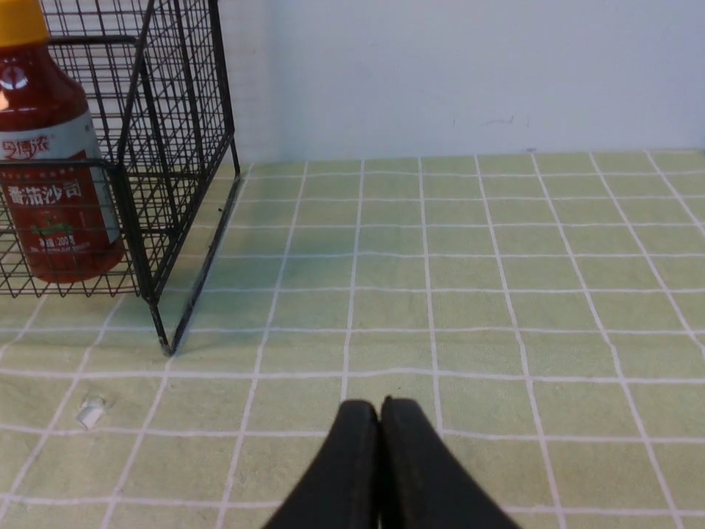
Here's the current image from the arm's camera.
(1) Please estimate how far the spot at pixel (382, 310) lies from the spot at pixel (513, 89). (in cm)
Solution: Looks like 24.9 cm.
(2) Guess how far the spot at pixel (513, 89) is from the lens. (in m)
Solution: It's about 0.548 m away.
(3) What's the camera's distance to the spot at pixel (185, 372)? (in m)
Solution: It's roughly 0.368 m from the lens.
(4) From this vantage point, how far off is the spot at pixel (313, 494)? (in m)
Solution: The depth is 0.084 m.
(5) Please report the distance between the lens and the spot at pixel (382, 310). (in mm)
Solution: 407 mm from the camera.
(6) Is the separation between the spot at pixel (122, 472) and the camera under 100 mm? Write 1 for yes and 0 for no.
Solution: 0
